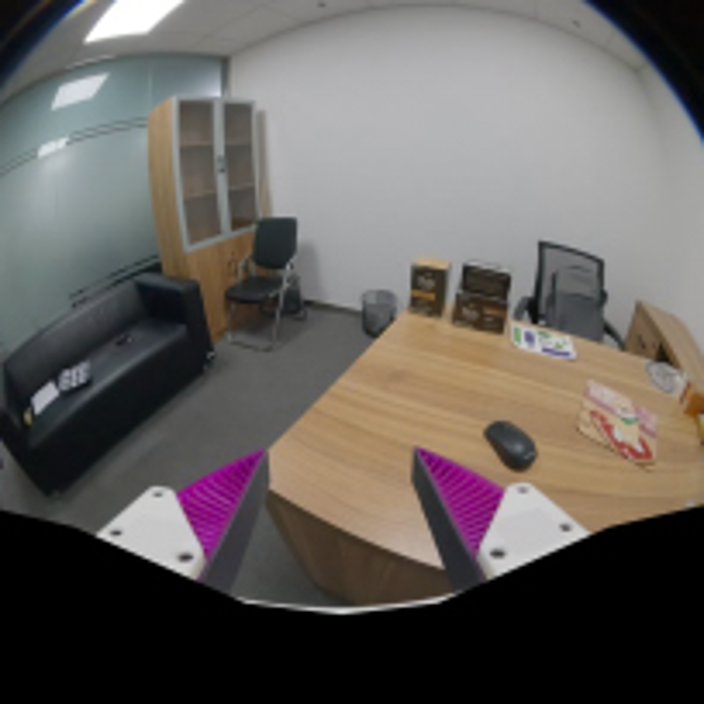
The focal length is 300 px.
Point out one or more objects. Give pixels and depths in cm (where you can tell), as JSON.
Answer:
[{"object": "monitor", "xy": [574, 284], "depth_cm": 112.6}, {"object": "black sofa", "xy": [88, 364], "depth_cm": 119.5}, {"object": "wooden desk", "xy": [405, 422], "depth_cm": 51.3}, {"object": "dark mouse", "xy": [509, 443], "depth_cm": 42.2}, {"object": "wooden cabinet", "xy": [198, 181], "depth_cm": 151.7}, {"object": "chair", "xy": [270, 274]}]

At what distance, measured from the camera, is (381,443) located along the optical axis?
476 mm

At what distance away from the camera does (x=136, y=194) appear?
1.55 m

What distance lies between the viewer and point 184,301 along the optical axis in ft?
4.87

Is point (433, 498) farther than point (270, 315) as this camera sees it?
No

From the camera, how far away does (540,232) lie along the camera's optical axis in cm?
149.9

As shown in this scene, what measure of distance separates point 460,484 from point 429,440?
0.38 m

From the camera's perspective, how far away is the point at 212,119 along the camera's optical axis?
1.34m

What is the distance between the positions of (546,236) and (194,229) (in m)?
2.25

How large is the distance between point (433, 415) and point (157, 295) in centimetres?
174.3

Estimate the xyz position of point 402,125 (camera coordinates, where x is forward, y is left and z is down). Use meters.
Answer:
(1.513, -0.336, -1.439)

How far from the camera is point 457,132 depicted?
140.0cm

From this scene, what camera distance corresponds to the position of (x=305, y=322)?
2413 millimetres

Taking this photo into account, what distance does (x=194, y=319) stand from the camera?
1.59 meters

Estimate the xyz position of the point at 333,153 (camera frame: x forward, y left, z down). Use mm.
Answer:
(1807, 124, -1403)

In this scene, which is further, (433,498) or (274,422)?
(274,422)

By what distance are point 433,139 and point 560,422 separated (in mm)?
1781

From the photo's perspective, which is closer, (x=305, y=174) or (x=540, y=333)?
(x=540, y=333)
